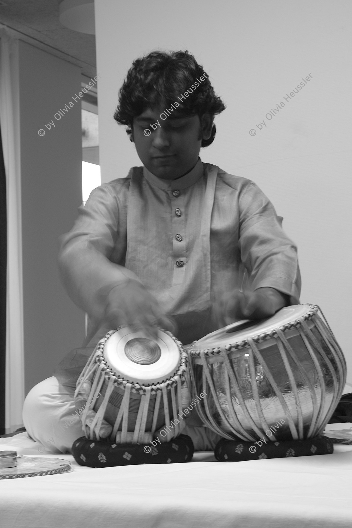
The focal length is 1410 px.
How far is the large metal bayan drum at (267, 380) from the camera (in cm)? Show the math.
Edge pixels: (191, 372), (347, 372)
Actual span ≈ 26.9 cm
Span in the image = 347 − 191 = 156 px
Depth = focal length × actual span / span in the image = 1410 × 26.9 / 156 = 243.1 cm
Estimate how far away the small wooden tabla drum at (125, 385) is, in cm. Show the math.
Edge pixels: (74, 396), (191, 396)
Actual span ≈ 20.3 cm
Span in the image = 191 − 74 = 117 px
Depth = focal length × actual span / span in the image = 1410 × 20.3 / 117 = 244.6 cm
